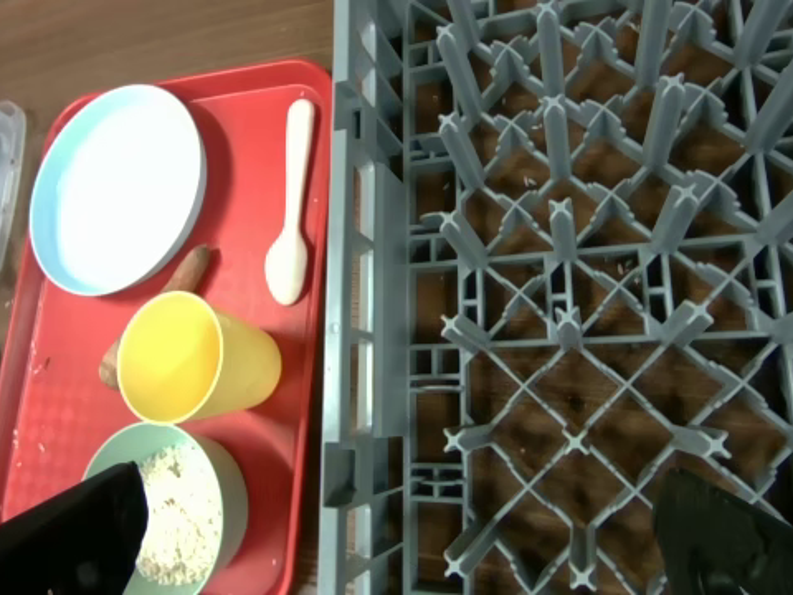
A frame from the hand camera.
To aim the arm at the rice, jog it 15.0 cm to the left and 23.0 cm down.
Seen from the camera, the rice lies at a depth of 36.4 cm.
